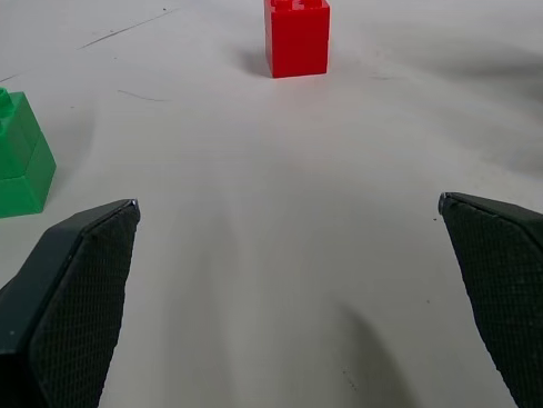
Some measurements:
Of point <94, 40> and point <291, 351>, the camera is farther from point <94, 40>.
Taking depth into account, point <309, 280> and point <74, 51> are 22 centimetres apart.
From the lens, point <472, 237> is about 9 centimetres away.
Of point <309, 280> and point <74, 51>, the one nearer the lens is point <309, 280>.
